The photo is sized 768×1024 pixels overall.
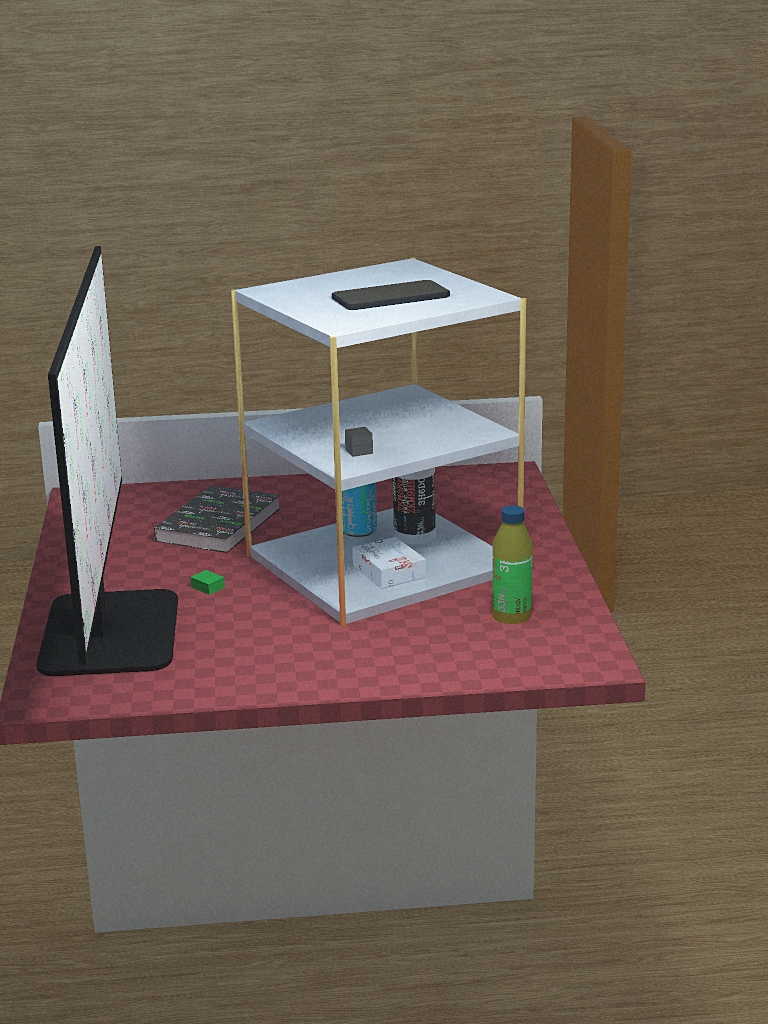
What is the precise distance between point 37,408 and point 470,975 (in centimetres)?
211.2

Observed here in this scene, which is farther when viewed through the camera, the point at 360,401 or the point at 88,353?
the point at 360,401

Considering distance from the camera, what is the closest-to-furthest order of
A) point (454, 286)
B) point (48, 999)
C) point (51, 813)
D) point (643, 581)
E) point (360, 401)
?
1. point (454, 286)
2. point (360, 401)
3. point (48, 999)
4. point (51, 813)
5. point (643, 581)

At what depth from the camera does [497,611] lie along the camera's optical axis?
2.137 m

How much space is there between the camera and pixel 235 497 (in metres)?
2.493

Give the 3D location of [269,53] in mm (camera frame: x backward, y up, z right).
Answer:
(-4063, 1146, -286)

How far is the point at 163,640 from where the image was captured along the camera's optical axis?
6.856 feet

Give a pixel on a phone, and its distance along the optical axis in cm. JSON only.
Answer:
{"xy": [390, 294], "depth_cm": 212.7}

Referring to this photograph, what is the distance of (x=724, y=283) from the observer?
4558 mm

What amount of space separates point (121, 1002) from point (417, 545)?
1.029m

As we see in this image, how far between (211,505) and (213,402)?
194.8cm

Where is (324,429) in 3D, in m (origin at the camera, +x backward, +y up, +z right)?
(-2.236, 0.113, -0.082)

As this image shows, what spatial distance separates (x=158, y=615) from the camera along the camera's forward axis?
215.6 centimetres

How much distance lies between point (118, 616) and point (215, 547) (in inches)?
9.89

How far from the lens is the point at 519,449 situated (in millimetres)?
2204

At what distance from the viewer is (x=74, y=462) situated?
1816mm

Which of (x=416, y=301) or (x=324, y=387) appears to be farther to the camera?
(x=324, y=387)

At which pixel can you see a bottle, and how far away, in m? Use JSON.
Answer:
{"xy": [512, 568], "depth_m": 2.102}

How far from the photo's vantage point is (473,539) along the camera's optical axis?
7.705 ft
